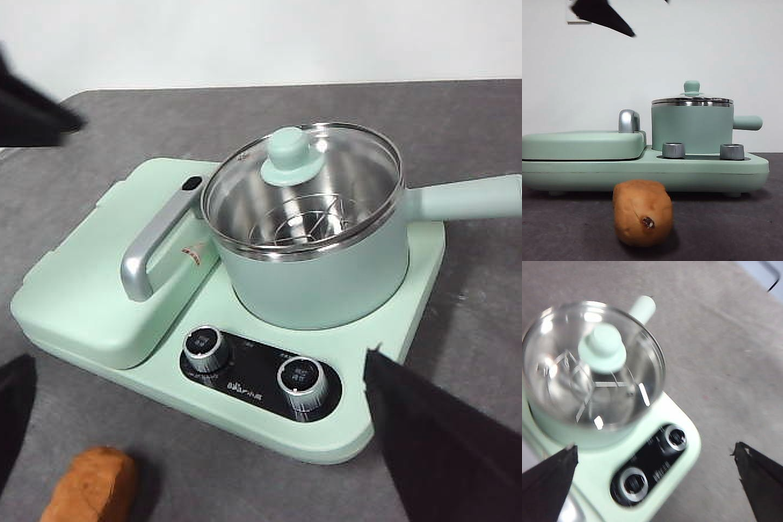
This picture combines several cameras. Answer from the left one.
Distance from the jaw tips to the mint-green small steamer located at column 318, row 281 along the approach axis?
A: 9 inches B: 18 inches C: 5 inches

A

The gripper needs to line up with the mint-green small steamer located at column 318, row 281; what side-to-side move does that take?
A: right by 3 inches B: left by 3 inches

A

